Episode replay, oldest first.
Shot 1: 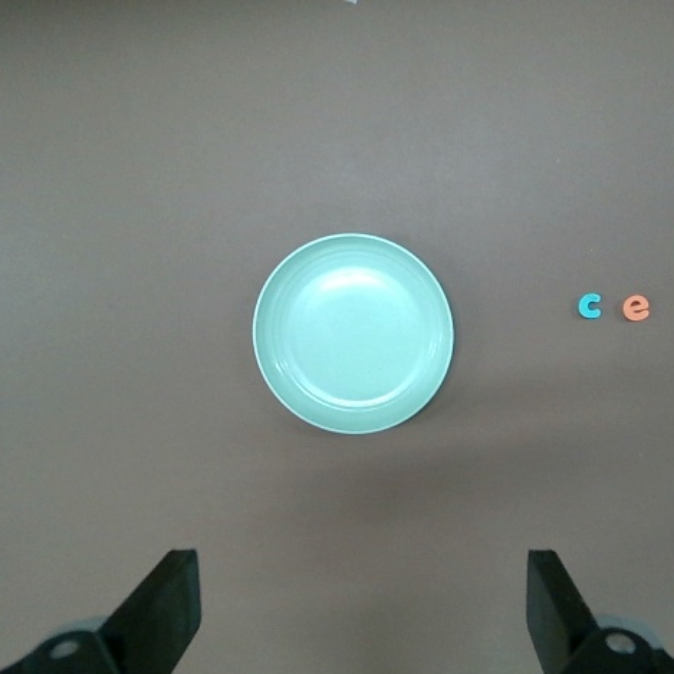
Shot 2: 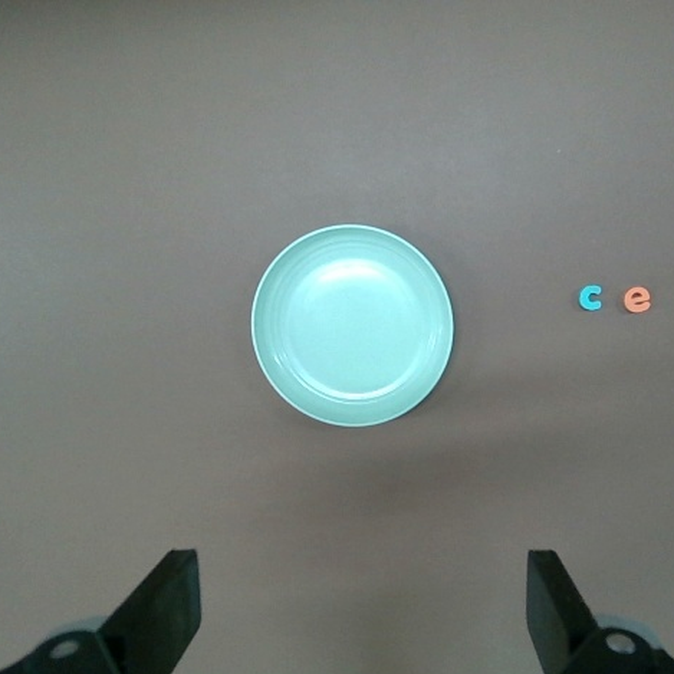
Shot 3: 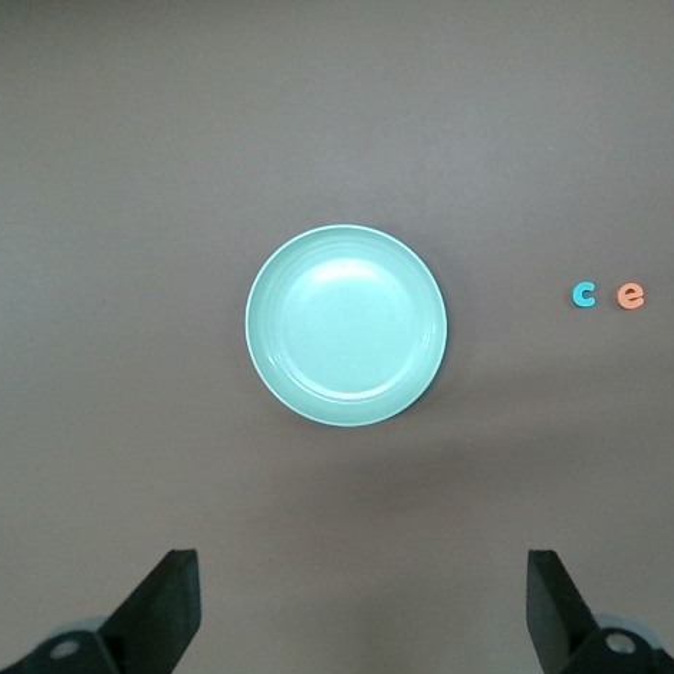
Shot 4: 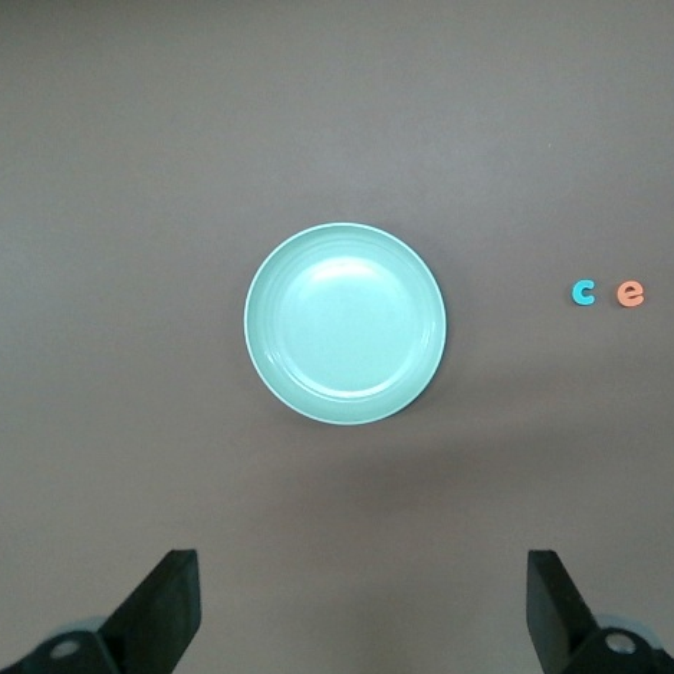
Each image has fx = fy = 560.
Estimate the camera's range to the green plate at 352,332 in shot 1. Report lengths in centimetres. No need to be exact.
56 centimetres

